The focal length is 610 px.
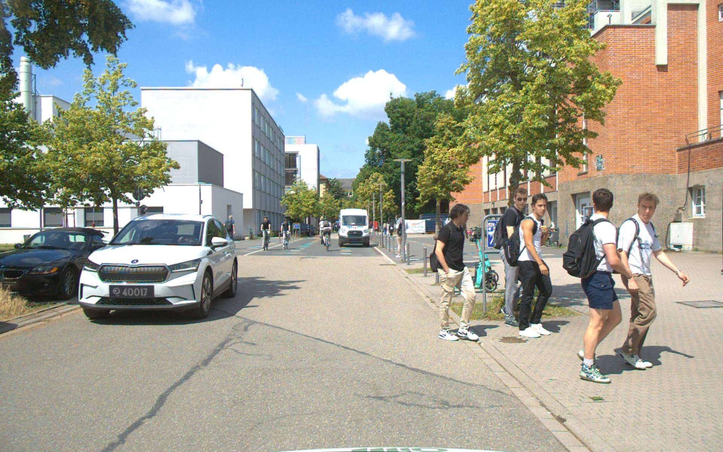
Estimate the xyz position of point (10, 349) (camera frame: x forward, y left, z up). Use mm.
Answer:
(7412, 4349, -1476)

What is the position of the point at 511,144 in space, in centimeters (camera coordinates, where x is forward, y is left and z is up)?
(932, -222, 113)

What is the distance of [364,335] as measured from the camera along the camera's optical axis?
834cm

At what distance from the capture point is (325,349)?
24.4 ft

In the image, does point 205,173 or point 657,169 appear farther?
point 205,173

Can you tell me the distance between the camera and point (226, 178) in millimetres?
67769

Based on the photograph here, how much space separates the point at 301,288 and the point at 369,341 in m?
6.46

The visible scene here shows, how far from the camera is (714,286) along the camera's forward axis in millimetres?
12513

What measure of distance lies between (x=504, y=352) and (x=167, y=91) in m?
66.6

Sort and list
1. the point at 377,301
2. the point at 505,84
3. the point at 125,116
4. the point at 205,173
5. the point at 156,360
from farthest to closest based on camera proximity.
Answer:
the point at 205,173 > the point at 125,116 > the point at 377,301 > the point at 505,84 > the point at 156,360

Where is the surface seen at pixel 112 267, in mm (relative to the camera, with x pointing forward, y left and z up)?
(9103, 3815, -645)

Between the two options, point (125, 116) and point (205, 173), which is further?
point (205, 173)

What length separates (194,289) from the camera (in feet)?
30.4

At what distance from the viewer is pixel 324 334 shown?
27.9 ft

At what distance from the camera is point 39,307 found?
1058cm

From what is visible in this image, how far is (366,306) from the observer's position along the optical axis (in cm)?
1141

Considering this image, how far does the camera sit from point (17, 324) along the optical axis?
29.5 ft

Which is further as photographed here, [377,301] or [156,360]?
[377,301]

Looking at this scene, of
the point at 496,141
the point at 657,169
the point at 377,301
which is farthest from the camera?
the point at 657,169

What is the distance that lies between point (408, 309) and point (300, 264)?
38.4 ft

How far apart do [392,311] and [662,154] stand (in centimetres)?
1914

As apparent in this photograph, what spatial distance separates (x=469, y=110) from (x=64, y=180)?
25.0 m

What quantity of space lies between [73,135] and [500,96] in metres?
25.4
